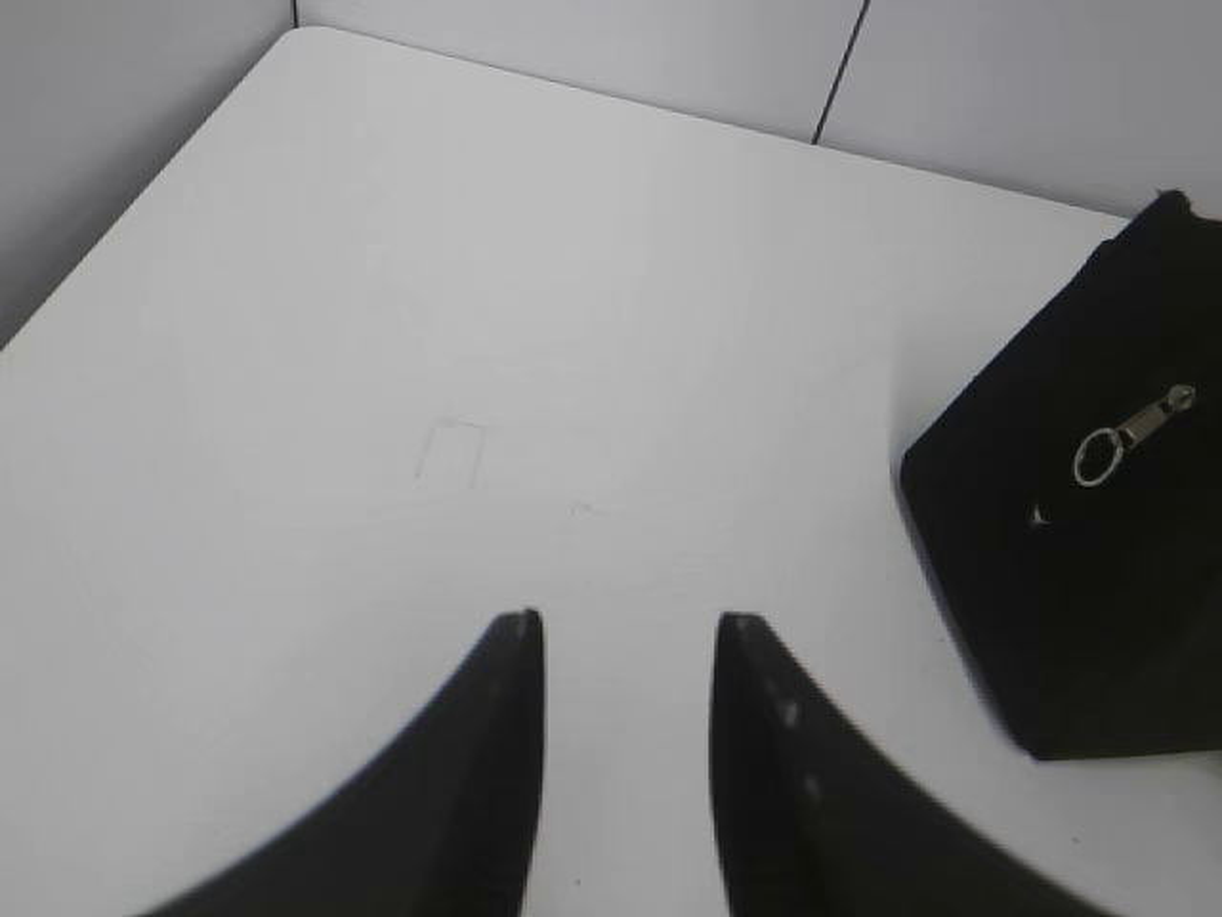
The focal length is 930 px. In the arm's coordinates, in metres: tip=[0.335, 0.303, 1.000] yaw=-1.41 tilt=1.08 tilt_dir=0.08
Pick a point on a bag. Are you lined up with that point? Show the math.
Bag: at (1089, 575)
Spot straight below the gripper: below the picture
Offset right in the picture ≈ 0.203 m
Offset up in the picture ≈ 0.141 m
Picture right, in the arm's axes = (cos(yaw), sin(yaw)) = (cos(-1.41), sin(-1.41)) = (0.160, -0.987)
Picture up, in the arm's axes = (-sin(yaw), cos(yaw)) = (0.987, 0.160)
Move = offset right × picture right + offset up × picture up = 0.203 × (0.160, -0.987) + 0.141 × (0.987, 0.160) = (0.172, -0.178) m
Target = tip + move = (0.335, 0.303) + (0.172, -0.178) = (0.507, 0.125) m
Length of the move = √(0.172² + (-0.178)²) = 0.248 m
Lined up (within 0.02 m)? 0.248 ≥ 0.02, so no
